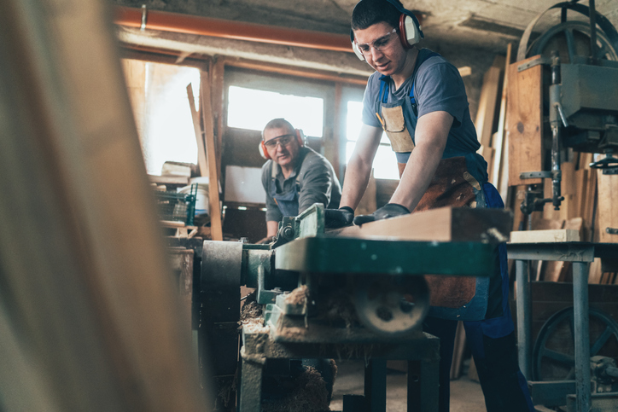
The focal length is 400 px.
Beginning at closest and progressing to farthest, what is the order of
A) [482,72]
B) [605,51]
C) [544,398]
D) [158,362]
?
1. [158,362]
2. [544,398]
3. [605,51]
4. [482,72]

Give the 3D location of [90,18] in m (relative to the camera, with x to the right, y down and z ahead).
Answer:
(-0.20, -0.17, 0.36)

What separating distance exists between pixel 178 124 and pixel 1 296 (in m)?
4.35

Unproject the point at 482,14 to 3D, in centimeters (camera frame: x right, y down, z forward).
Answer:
(190, -209, 442)

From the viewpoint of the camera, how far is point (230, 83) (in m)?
4.41

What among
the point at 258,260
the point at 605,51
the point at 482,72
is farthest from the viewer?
the point at 482,72

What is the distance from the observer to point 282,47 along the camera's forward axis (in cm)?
417

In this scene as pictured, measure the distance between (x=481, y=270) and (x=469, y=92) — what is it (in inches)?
192

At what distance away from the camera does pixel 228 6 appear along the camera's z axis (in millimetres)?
4293

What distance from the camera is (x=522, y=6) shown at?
4270 mm

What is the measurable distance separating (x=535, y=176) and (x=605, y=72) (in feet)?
2.75

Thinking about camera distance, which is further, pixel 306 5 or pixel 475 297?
pixel 306 5

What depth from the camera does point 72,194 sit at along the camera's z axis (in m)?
0.36

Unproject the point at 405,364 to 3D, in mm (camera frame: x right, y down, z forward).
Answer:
(890, 1471, 3746)

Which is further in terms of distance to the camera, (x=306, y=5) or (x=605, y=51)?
(x=306, y=5)

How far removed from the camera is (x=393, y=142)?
5.61 ft

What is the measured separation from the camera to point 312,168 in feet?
9.89

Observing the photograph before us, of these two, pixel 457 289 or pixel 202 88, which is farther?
pixel 202 88

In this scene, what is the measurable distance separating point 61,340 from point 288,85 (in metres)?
4.51

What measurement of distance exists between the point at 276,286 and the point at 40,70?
991 millimetres

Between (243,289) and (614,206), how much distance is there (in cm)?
349

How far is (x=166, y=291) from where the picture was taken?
15.1 inches

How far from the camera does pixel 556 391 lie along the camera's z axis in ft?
8.18
